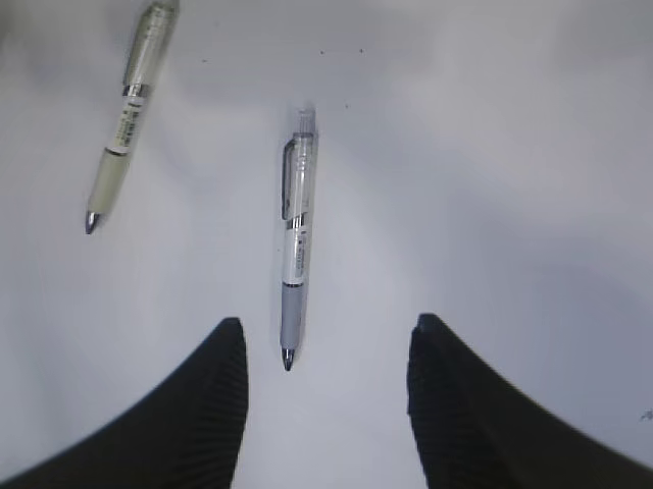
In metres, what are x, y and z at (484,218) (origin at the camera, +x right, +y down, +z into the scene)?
(0.079, -0.003, 0.256)

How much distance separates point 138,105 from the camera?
280 mm

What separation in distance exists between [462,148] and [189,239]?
0.532 feet

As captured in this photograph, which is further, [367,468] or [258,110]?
[367,468]

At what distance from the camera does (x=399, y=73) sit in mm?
249

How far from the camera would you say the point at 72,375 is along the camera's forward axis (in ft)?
1.117

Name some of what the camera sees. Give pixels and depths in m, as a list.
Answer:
- purple-grip pen [294,239]: 0.277 m
- cream-grip pen [126,122]: 0.282 m

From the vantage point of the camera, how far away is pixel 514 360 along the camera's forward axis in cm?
27.1

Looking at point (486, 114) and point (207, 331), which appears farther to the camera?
point (207, 331)

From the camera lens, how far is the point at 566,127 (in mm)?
239

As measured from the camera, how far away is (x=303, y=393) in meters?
0.304

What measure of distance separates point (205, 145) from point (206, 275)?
7.7 cm

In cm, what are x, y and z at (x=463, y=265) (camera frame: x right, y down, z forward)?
(7.1, 2.1, 26.4)

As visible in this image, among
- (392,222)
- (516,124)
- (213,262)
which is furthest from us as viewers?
(213,262)

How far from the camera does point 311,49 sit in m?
0.254

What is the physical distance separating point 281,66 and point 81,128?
0.126 metres

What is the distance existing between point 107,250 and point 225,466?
9.41 inches

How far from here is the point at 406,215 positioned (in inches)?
10.38
